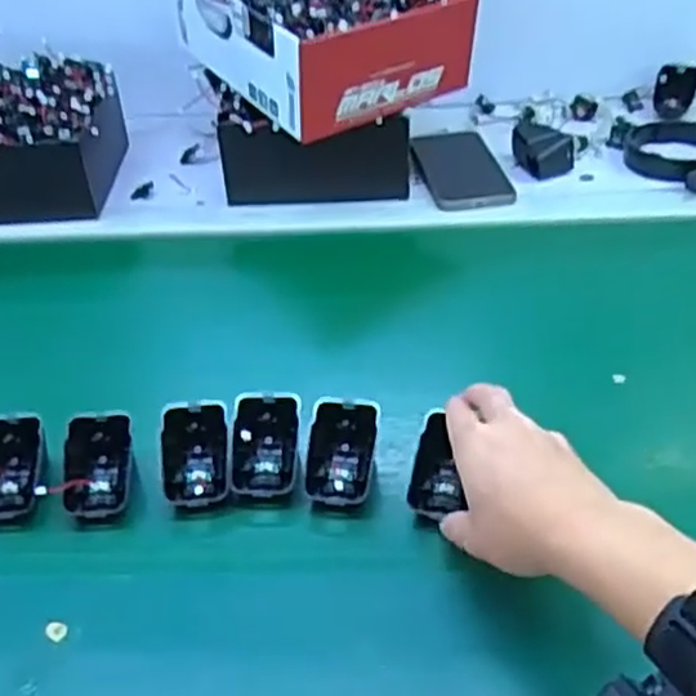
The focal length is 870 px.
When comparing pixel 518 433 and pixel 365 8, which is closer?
pixel 518 433

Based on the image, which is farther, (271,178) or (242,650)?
(271,178)

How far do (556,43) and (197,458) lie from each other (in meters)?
0.686

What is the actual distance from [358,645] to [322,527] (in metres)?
0.097

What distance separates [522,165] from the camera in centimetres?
88.4

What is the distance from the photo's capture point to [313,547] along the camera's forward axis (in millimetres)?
543

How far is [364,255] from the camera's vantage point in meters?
0.935

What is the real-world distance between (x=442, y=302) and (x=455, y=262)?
0.158ft

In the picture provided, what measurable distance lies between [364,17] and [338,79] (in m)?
0.069

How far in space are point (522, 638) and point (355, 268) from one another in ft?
1.772

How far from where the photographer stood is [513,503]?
16.59 inches

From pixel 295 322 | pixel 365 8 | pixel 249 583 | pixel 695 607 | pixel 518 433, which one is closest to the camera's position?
pixel 695 607

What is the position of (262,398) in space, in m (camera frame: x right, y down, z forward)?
(-0.057, 0.034, 0.572)

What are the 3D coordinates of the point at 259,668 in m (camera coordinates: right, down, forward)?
(-0.048, 0.174, 0.462)

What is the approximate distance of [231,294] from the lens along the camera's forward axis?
0.931 meters

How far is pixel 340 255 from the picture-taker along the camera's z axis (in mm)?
928

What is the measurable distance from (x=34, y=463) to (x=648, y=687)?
390 millimetres

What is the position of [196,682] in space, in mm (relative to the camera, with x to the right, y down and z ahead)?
(-81, 179, 455)

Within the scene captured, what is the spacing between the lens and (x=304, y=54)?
2.320 feet

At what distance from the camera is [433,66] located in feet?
2.585

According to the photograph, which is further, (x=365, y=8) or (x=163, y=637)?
(x=365, y=8)

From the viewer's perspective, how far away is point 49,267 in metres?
0.916

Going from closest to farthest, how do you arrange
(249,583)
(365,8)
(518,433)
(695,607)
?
(695,607), (518,433), (249,583), (365,8)
